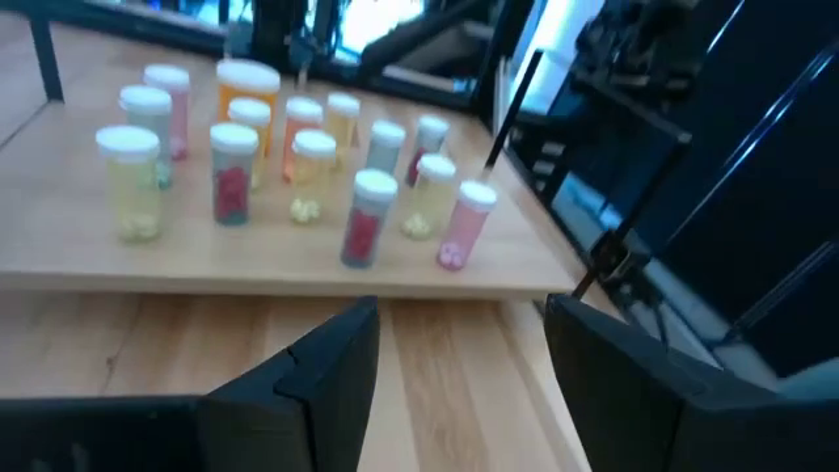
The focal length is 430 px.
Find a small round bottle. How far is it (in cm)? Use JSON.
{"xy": [312, 150], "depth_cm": 26.0}
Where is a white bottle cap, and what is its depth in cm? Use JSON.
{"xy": [234, 138], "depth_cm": 24.1}
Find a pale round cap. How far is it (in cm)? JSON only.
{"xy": [245, 74], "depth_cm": 30.8}
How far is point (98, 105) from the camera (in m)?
0.34
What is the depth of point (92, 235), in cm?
23.4
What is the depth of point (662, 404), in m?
0.06
